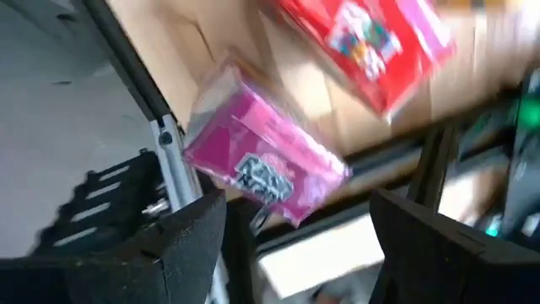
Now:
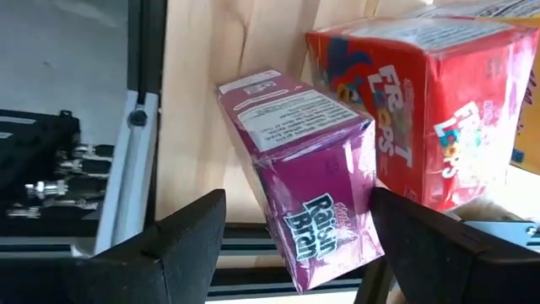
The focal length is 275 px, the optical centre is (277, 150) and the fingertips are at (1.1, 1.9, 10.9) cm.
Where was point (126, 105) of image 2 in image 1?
[154, 133]
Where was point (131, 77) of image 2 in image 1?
[145, 111]
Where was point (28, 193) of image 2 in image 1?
[146, 216]
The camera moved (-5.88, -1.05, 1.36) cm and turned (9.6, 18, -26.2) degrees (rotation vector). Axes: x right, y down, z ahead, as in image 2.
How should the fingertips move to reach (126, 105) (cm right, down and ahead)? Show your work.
Same point in image 1: (154, 133)
Lens distortion: small
With the camera's turn undone = (154, 133) rotated by (-9.6, -18, 26.2) degrees = (50, 94)
Parallax in x = 50 - 126 = -76 px
Pixels from centre = 50 - 277 = -227 px
Depth = (focal length · move right - pixels from centre · move ahead) / parallax = (275 · (-5.88) - (-227) · 1.36) / (-76) = (-1617 - (-308.72)) / (-76) = -1308.28 / (-76) = 17.2 cm
Right of the camera = (x - centre x) · depth / focal length = (126 - 277) · 17.2 / 275 = -9.4 cm
Down from the camera = (y - centre y) · depth / focal length = (105 - 150) · 17.2 / 275 = -2.8 cm
Offset = (right, down, depth) - fingertips = (-9.4, -2.8, 17.2) - (1.1, 1.9, 10.9) = (-10.5, -4.7, 6.3) cm
Between the fingers? no
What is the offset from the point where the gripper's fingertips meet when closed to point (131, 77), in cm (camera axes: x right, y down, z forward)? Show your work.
Same point in image 1: (145, 111)
Lens distortion: small
With the camera's turn undone = (145, 111) rotated by (-9.6, -18, 26.2) degrees = (54, 67)
Parallax in x = 54 - 131 = -77 px
Pixels from centre = 54 - 277 = -223 px
Depth = (focal length · move right - pixels from centre · move ahead) / parallax = (275 · (-5.88) - (-223) · 1.36) / (-77) = (-1617 - (-303.28)) / (-77) = -1313.72 / (-77) = 17.1 cm
Right of the camera = (x - centre x) · depth / focal length = (131 - 277) · 17.1 / 275 = -9.1 cm
Down from the camera = (y - centre y) · depth / focal length = (77 - 150) · 17.1 / 275 = -4.5 cm
Offset = (right, down, depth) - fingertips = (-9.1, -4.5, 17.1) - (1.1, 1.9, 10.9) = (-10.2, -6.4, 6.2) cm
Between the fingers? no
